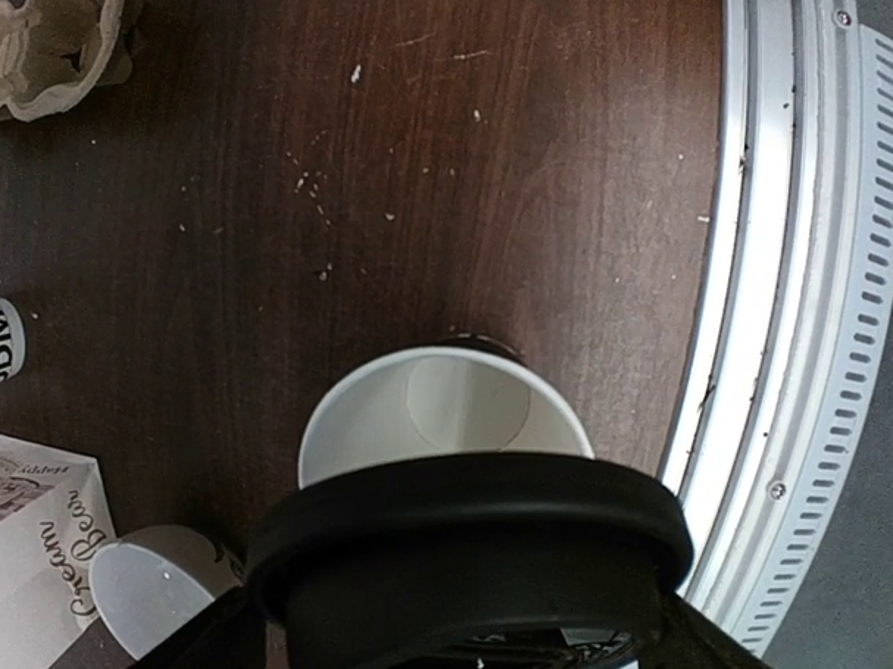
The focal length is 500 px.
Query: Gripper needs to face the round black plastic lid at pixel column 464, row 543. What's the shift across and up/down, in cm?
Result: 0.1 centimeters right; 4.1 centimeters up
Query: Find the depth of the round black plastic lid at pixel column 464, row 543. [cm]
Result: 6.1 centimeters
